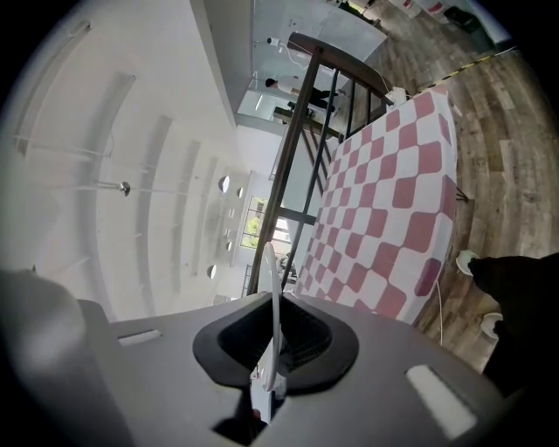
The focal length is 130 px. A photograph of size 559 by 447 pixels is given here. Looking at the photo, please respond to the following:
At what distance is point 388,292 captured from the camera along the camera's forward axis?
0.798 feet

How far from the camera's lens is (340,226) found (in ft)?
1.680

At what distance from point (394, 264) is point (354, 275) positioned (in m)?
0.144

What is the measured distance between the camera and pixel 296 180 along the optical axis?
2179 millimetres

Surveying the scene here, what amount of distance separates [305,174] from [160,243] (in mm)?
4076

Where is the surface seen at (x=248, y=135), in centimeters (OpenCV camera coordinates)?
(-85.8, -246.7, 313.4)

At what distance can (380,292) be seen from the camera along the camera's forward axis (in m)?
0.266

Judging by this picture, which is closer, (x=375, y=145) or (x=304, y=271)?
(x=375, y=145)

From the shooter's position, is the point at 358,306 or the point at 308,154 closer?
the point at 358,306

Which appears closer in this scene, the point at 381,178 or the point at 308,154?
the point at 381,178

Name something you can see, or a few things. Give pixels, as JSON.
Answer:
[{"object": "plate", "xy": [275, 289]}]

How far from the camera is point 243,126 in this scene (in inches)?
109.22

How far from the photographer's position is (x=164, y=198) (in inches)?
108.72

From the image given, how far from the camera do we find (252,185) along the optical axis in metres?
5.894

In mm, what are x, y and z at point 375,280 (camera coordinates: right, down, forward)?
(252, 145, 292)

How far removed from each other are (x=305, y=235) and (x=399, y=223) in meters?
1.887

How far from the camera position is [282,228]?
643.6 centimetres

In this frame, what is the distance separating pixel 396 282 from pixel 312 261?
45.2cm
